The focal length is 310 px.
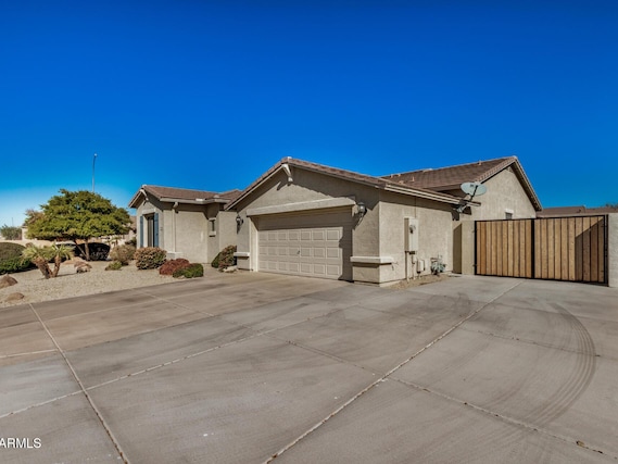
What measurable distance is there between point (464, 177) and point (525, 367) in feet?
39.6

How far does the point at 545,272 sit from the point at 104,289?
565 inches

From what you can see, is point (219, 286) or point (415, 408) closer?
point (415, 408)

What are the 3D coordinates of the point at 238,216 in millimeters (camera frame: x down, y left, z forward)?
(-674, 3138, 14053)

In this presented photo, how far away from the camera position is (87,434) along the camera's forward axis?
272 centimetres

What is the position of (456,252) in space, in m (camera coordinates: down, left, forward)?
(0.82, -5.84, 12.38)

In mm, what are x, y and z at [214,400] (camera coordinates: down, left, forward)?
(1711, 958, 3206)

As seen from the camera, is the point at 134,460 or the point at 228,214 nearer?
the point at 134,460

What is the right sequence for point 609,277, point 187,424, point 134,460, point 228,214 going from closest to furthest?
point 134,460, point 187,424, point 609,277, point 228,214

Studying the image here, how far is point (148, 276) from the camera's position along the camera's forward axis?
1271cm

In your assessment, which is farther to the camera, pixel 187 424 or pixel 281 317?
pixel 281 317

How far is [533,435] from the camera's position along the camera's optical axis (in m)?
2.58

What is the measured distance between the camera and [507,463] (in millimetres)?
2275

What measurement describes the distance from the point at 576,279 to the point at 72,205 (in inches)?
936

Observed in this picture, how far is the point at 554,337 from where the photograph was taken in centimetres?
486

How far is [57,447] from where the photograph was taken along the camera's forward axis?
255cm

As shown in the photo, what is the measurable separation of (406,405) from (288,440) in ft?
3.96

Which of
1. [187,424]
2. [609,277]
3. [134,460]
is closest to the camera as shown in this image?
[134,460]

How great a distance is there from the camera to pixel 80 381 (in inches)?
146

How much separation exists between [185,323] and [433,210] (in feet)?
30.8

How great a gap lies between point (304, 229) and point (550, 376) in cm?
869

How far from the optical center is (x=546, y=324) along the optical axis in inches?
217

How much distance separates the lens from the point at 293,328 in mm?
5467
